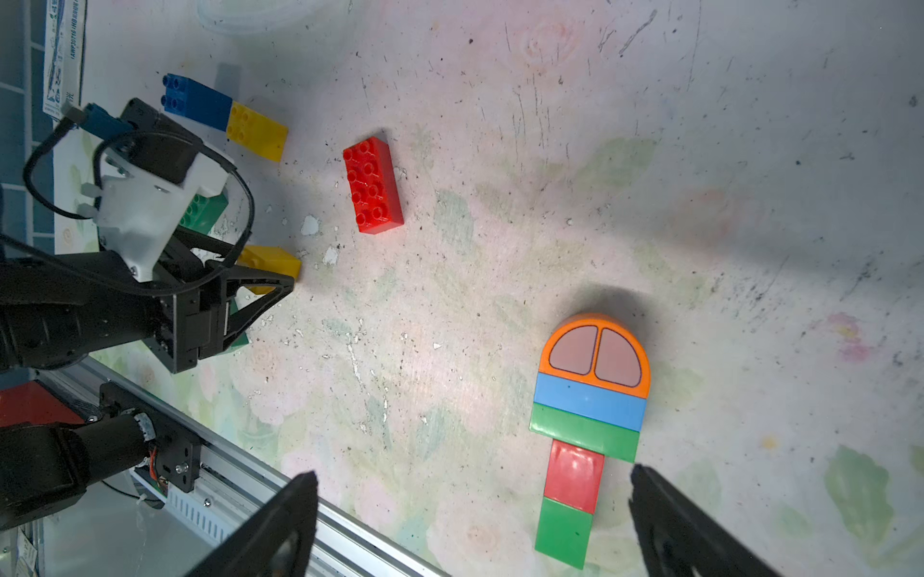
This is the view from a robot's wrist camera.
Please report the distance between the lens and the orange round-topped brick seen at <592, 353>. Answer in mm.
196
Now find how far the green brick seen at <601, 437> is from the orange round-topped brick seen at <592, 353>. Answer in mm.
48
narrower than 20 millimeters, the orange round-topped brick seen at <592, 353>? Return a boolean.
False
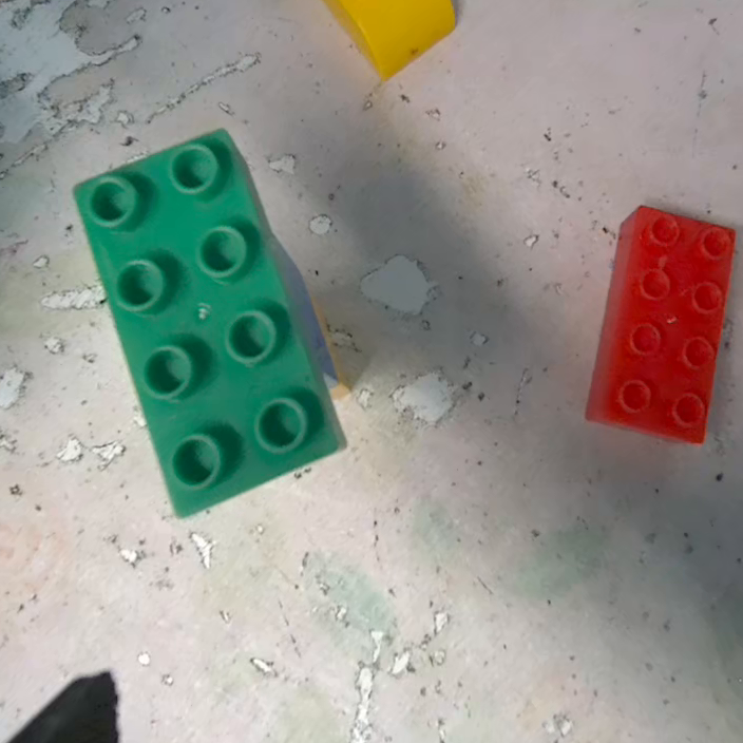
Please report the distance between the lens and the green brick seen at <212, 317>. Answer in mm.
135
narrower than 73 millimeters, the green brick seen at <212, 317>? Return a boolean.
True
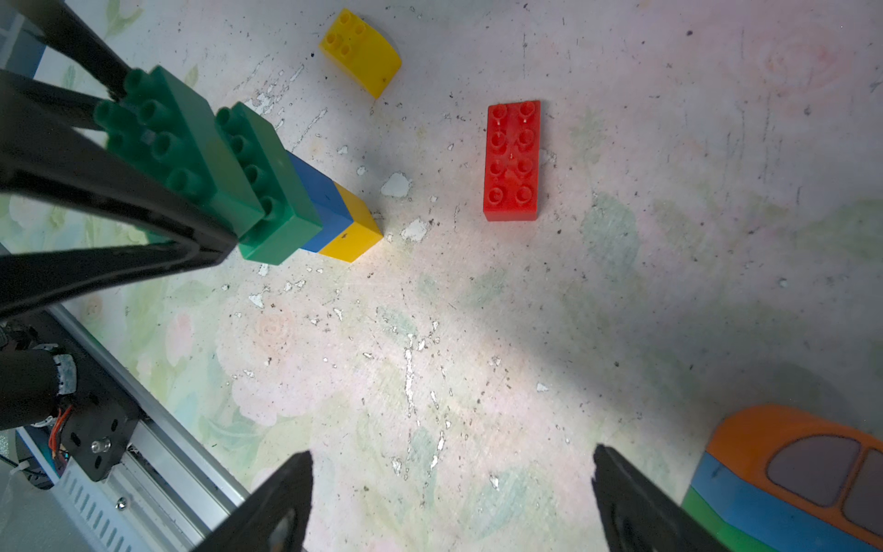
Please report the distance between the lens and the yellow brick seen at <354, 44>. Answer in mm.
221
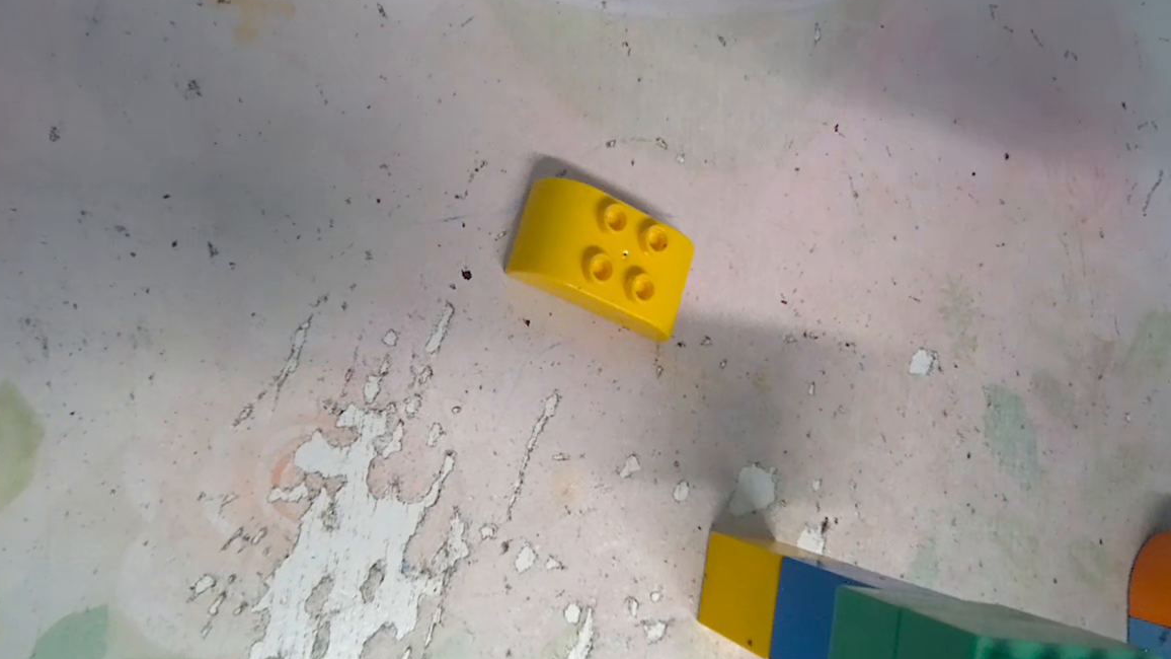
Please report the distance between the lens and the yellow brick seen at <599, 255>. Answer in mm.
215
